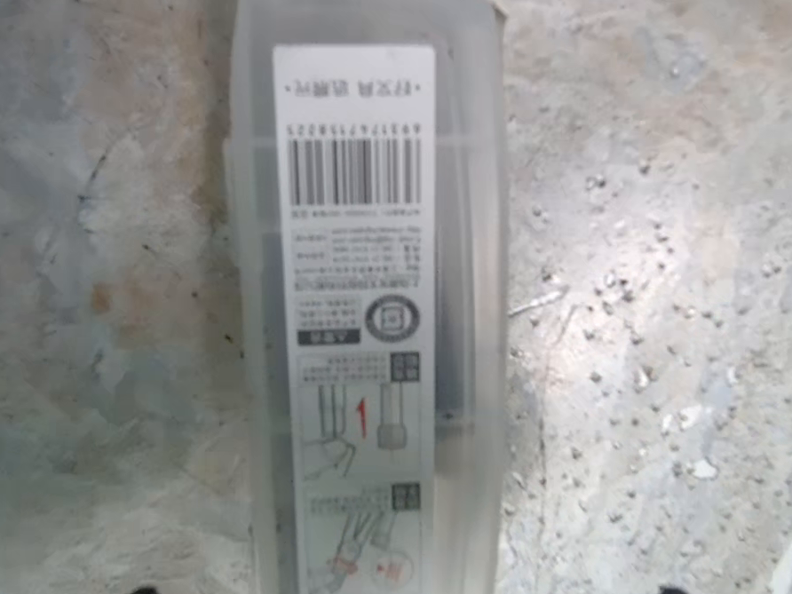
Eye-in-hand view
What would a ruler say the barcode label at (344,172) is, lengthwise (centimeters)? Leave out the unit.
2.0
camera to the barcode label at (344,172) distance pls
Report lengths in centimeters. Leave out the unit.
9.1
